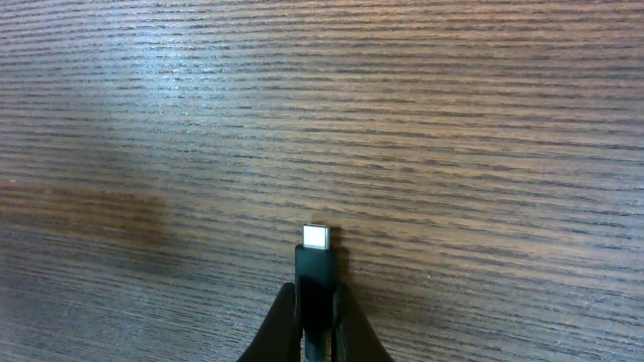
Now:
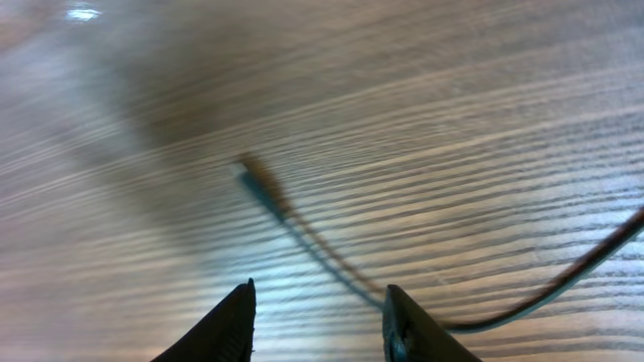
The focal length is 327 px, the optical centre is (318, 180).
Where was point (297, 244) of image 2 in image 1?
out of view
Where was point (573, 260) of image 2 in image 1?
out of view
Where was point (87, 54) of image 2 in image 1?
[119, 289]
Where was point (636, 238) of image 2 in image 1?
out of view
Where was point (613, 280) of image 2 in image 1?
out of view
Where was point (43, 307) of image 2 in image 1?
out of view
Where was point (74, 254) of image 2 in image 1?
out of view
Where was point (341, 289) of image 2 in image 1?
out of view
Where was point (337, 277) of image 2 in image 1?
out of view
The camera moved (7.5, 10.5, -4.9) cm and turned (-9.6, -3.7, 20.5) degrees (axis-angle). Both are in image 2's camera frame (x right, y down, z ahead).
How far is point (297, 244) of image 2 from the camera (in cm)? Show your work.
In image 1: out of view, so can't triangulate
Depth ≈ 18.3 cm
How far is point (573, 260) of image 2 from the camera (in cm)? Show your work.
In image 1: out of view, so can't triangulate
Depth ≈ 15.4 cm
